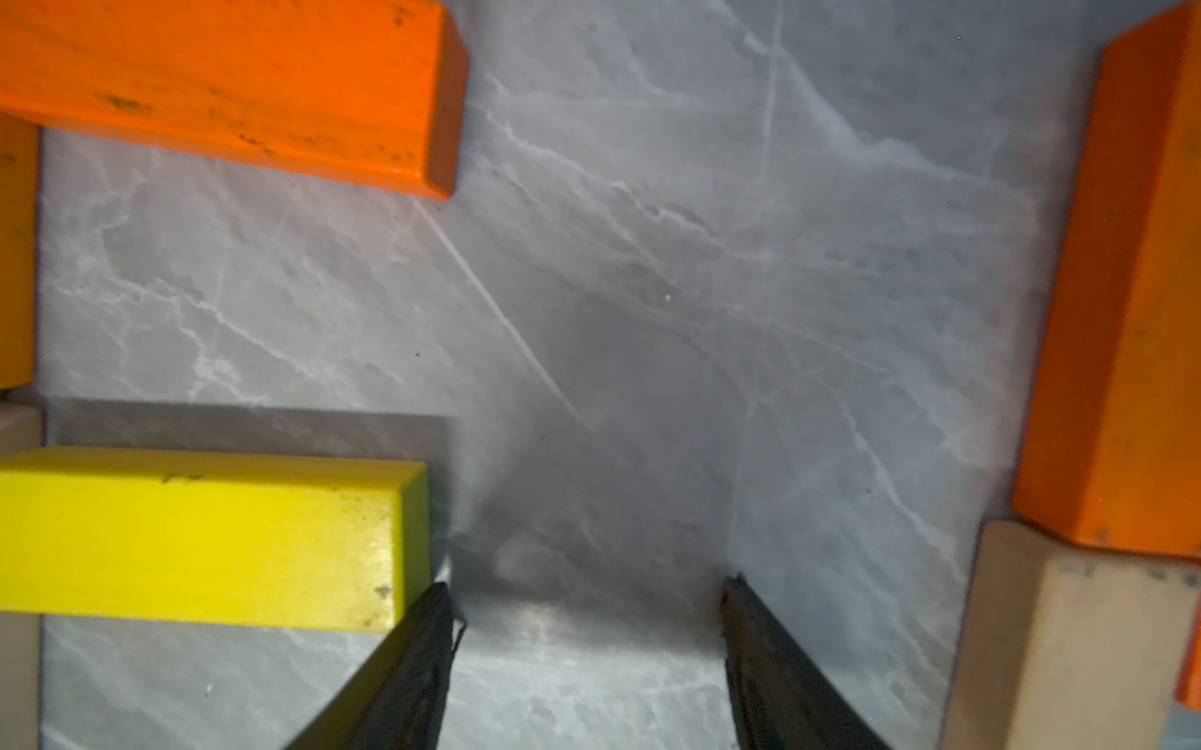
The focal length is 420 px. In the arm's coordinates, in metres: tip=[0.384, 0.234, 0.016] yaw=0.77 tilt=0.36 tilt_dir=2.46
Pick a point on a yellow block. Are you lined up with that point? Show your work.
Yellow block: at (194, 539)
Where the gripper would land: (592, 590)
Error right in the picture ≈ -0.084 m
Error up in the picture ≈ 0.016 m
Picture right, in the arm's axes = (cos(yaw), sin(yaw)) = (cos(0.77), sin(0.77)) = (0.718, 0.696)
Picture up, in the arm's axes = (-sin(yaw), cos(yaw)) = (-0.696, 0.718)
Move = error right × picture right + error up × picture up = -0.084 × (0.718, 0.696) + 0.016 × (-0.696, 0.718) = (-0.071, -0.047) m
Goal = tip + move = (0.384, 0.234) + (-0.071, -0.047) = (0.313, 0.187) m
Distance to move = √((-0.071)² + (-0.047)²) = 0.085 m
Lined up (within 0.02 m)? 0.085 ≥ 0.02, so no
